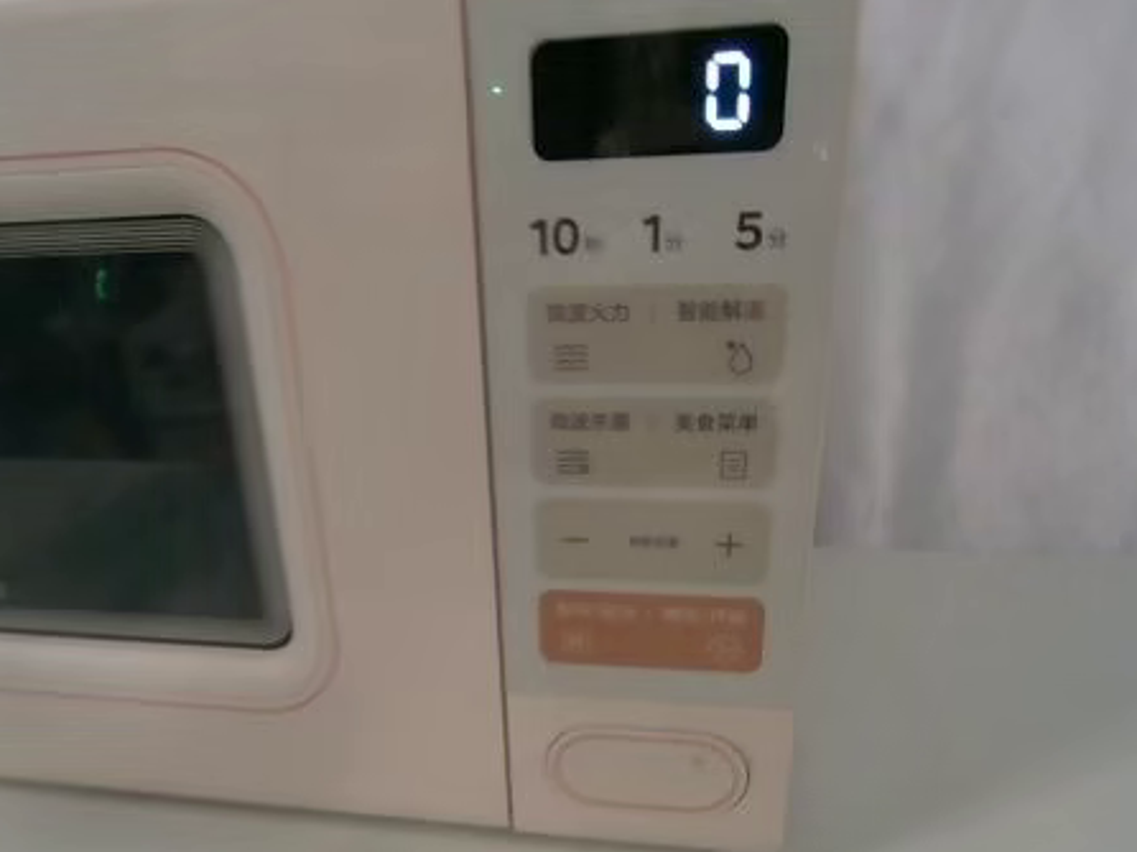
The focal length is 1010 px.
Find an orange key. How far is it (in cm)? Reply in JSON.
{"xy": [651, 631], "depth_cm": 26.8}
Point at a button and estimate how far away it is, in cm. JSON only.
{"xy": [646, 769], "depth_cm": 28.9}
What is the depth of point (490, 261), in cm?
23.1
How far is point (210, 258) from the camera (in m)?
0.249
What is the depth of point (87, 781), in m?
0.343
